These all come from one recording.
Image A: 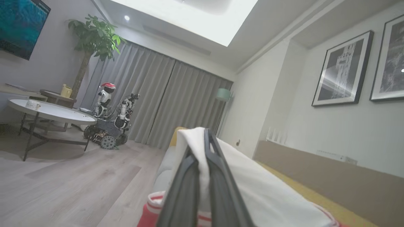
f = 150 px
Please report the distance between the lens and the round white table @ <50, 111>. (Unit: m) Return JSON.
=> {"value_m": 1.43}
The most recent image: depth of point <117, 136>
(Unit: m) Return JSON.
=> {"value_m": 2.51}
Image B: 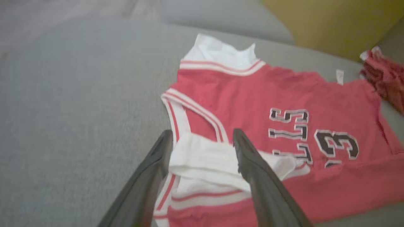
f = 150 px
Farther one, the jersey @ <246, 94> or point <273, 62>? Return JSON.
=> {"value": "point <273, 62>"}
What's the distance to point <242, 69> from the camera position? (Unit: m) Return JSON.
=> {"value_m": 0.28}
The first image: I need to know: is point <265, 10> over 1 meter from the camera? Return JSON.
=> {"value": true}
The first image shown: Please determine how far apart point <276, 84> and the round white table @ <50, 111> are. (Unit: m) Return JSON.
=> {"value_m": 2.37}
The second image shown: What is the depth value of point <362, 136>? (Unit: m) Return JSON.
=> {"value_m": 0.25}
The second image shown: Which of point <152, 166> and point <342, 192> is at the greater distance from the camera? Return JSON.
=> {"value": "point <342, 192>"}
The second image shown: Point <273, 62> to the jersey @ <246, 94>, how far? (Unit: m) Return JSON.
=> {"value_m": 0.15}
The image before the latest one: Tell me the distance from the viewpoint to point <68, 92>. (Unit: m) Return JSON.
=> {"value_m": 2.23}
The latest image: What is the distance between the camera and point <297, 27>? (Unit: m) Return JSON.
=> {"value_m": 0.69}
